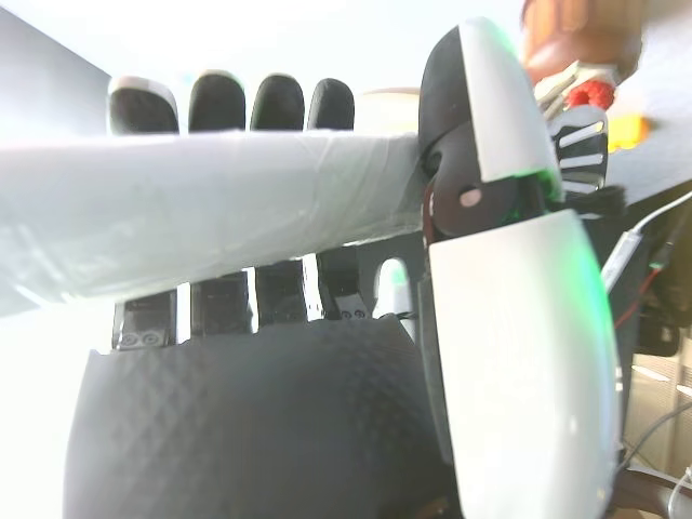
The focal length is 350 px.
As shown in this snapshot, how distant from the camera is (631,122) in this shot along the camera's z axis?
28.2 cm

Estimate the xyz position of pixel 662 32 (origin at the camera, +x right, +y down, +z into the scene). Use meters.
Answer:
(0.183, -0.143, 0.184)

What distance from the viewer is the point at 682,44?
0.622ft

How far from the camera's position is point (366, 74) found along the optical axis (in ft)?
0.91

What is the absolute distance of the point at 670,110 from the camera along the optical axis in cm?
25.8

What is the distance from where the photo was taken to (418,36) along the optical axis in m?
0.23

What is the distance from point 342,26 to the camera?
228mm

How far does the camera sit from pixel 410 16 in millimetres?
212

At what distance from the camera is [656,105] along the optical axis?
25.7 cm

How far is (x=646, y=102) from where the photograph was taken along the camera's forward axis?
25.7cm
